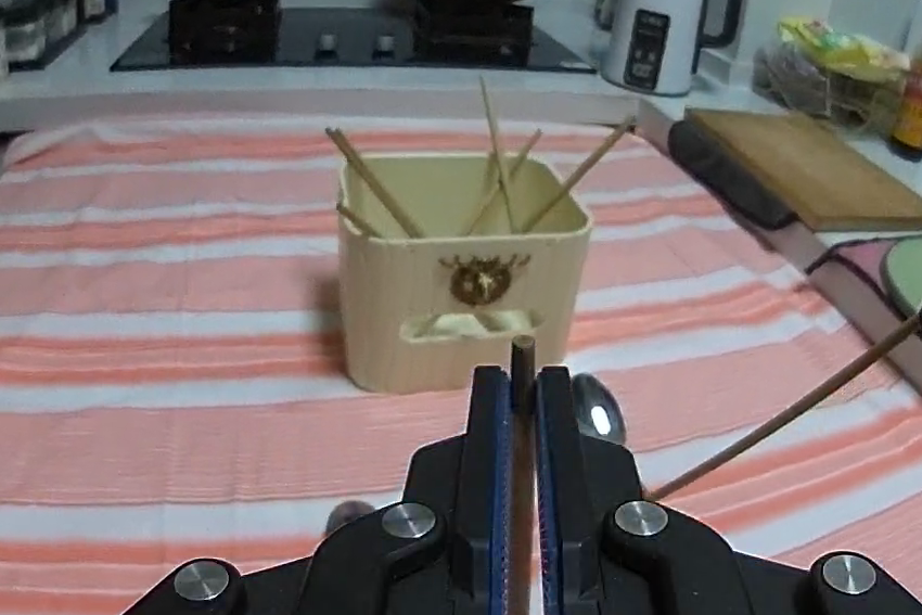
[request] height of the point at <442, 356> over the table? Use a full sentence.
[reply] Measured up from the table, the point at <442, 356> is at 3.0 cm.
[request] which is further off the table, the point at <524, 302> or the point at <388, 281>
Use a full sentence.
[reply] Of the point at <524, 302> and the point at <388, 281>, the point at <388, 281> is higher.
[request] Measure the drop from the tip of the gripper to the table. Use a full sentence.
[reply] The tool tip's height over the table is 23.6 cm.
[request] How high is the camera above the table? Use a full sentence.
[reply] The lens's height over the table is 32.7 cm.
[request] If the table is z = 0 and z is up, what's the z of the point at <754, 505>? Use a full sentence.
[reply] The point at <754, 505> is 0.0 cm above the table.
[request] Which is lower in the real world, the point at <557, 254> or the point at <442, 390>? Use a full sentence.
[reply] Of the point at <557, 254> and the point at <442, 390>, the point at <442, 390> is lower.
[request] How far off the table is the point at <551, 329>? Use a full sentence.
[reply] The point at <551, 329> is 4.4 cm above the table.
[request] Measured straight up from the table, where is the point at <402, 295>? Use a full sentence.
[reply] Measured up from the table, the point at <402, 295> is at 8.1 cm.
